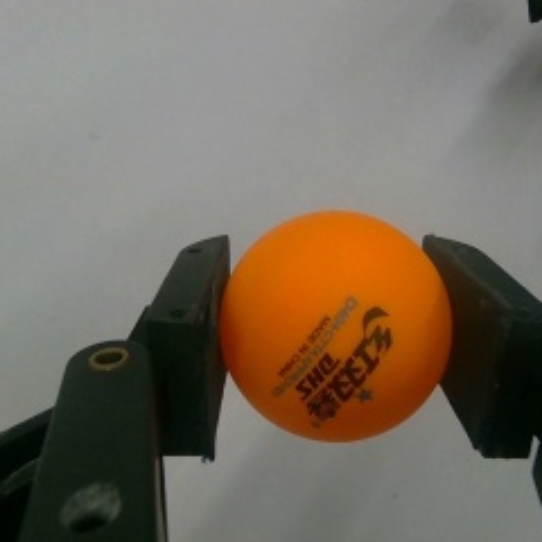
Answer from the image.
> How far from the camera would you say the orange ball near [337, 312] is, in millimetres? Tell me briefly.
The orange ball near [337, 312] has a depth from the camera of 80 millimetres.
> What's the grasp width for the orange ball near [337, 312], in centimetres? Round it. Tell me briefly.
Side to side, the width of the orange ball near [337, 312] is about 4 centimetres.
